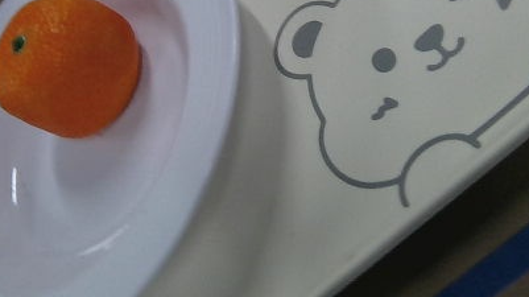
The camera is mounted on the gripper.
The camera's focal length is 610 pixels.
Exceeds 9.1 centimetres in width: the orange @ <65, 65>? no
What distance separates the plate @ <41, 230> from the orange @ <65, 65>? ~9.2 centimetres
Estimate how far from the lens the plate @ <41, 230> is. ~30.5 centimetres
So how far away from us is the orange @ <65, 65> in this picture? ~27.0 centimetres
